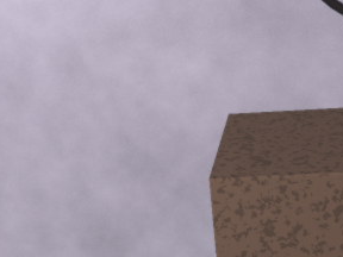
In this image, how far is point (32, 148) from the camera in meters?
0.350

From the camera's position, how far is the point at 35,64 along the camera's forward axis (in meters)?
0.334

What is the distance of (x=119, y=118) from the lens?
0.335 meters

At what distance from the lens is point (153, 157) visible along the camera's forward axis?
339 millimetres

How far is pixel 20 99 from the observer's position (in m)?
0.342

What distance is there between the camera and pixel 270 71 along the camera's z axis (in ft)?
1.021

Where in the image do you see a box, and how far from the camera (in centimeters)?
[313,200], 22.5 centimeters

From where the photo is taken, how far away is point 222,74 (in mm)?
317

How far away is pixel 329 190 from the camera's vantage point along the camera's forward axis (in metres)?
0.223
